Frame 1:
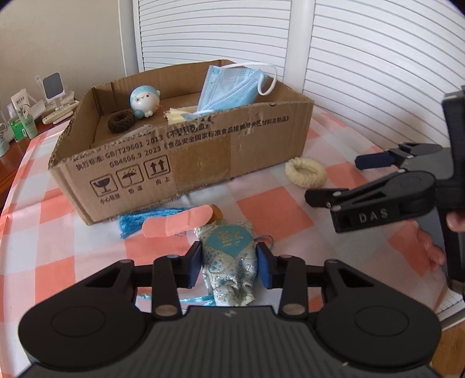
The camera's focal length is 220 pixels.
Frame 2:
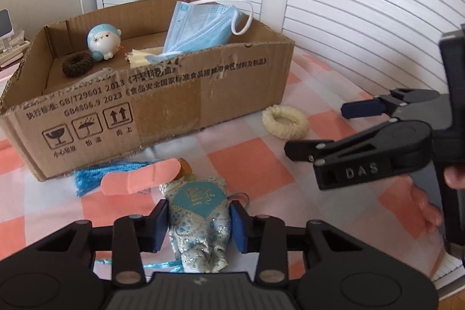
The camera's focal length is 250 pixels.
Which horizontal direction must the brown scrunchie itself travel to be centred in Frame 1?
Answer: right
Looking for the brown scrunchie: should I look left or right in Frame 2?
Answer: left
